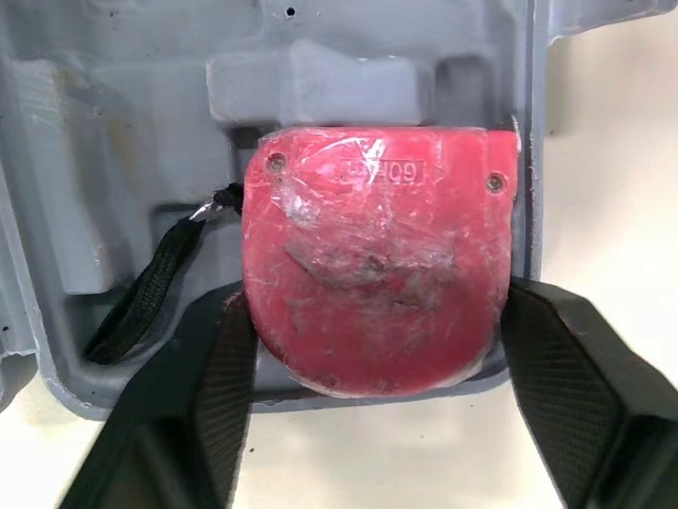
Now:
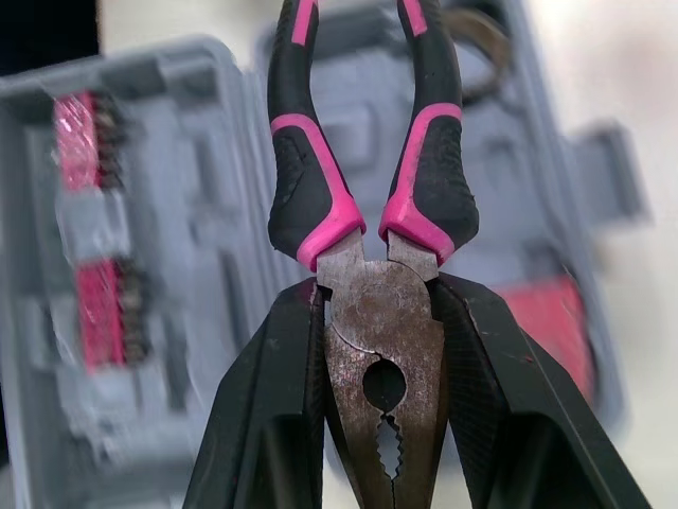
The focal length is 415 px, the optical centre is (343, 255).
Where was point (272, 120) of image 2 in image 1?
moved
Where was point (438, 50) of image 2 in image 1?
out of view
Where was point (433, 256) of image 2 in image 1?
moved
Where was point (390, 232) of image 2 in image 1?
moved
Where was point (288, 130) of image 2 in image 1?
moved
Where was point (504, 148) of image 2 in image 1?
out of view
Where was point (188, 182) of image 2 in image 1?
out of view
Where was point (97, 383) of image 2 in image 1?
out of view
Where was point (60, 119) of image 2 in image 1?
out of view
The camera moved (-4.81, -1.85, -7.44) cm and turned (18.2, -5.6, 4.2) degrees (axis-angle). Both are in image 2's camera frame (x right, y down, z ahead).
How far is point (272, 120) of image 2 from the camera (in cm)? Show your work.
In image 1: it moved, so can't triangulate
Estimated depth ≈ 9.9 cm
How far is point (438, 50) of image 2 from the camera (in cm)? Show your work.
In image 1: out of view, so can't triangulate
Estimated depth ≈ 10.2 cm
